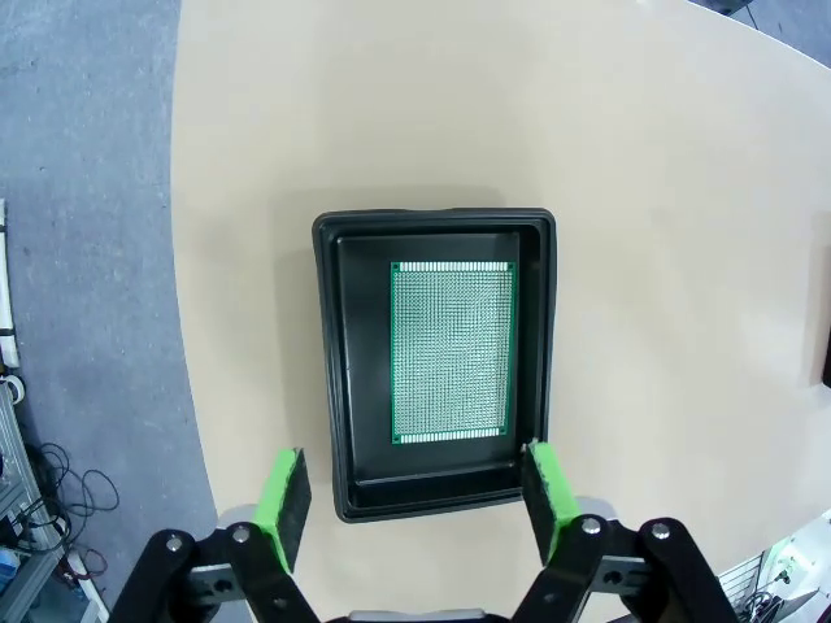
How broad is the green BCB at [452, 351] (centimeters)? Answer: ~7.9 cm
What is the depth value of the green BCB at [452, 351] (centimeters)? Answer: ~29.6 cm
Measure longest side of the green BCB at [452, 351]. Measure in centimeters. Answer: ~11.9 cm
